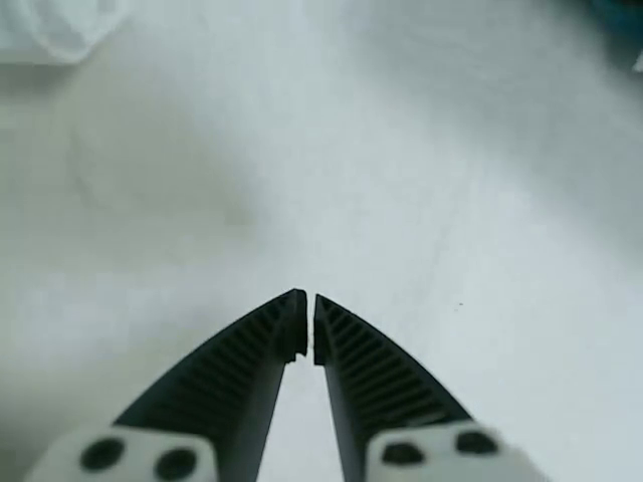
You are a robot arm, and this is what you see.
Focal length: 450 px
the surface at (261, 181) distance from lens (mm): 153
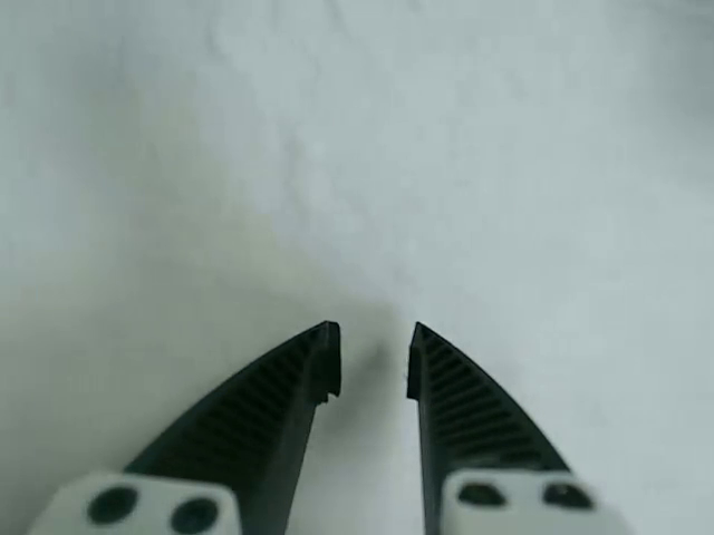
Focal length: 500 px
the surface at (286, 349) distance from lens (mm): 115
